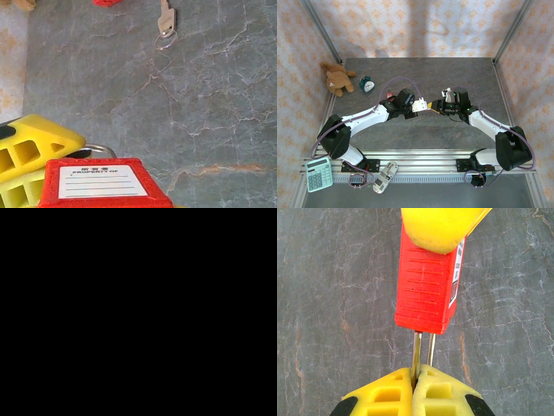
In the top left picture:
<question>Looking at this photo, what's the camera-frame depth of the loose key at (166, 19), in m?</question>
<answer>Maybe 0.278 meters.</answer>
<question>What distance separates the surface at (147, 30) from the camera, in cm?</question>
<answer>Estimated at 30.4 centimeters.</answer>
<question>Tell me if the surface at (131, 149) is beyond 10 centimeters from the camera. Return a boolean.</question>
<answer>True</answer>
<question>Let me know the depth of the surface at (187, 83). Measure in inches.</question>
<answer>The depth is 10.1 inches.</answer>
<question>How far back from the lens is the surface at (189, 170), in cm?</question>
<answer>Around 24.9 centimeters.</answer>
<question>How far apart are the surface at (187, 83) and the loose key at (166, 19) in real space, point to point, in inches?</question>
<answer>Roughly 2.5 inches.</answer>
